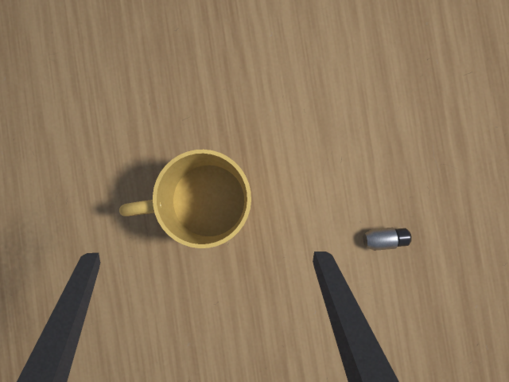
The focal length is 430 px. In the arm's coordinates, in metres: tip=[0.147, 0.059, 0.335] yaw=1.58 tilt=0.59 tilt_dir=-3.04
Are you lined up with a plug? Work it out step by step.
Plug: at (386, 238)
Where the gripper would land: (226, 221)
Offset right in the image ≈ 0.145 m
Offset up in the image ≈ -0.016 m
Image right, in the arm's axes = (cos(yaw), sin(yaw)) = (cos(1.58), sin(1.58)) = (-0.009, 1.000)
Image up, in the arm's axes = (-sin(yaw), cos(yaw)) = (-1.000, -0.009)
Move = offset right × image right + offset up × image up = 0.145 × (-0.009, 1.000) + (-0.016) × (-1.000, -0.009) = (0.015, 0.145) m
New position = tip + move = (0.147, 0.059) + (0.015, 0.145) = (0.162, 0.204) m
Distance to move = √(0.015² + 0.145²) = 0.146 m
Lined up (within 0.02 m)? 0.146 ≥ 0.02, so no
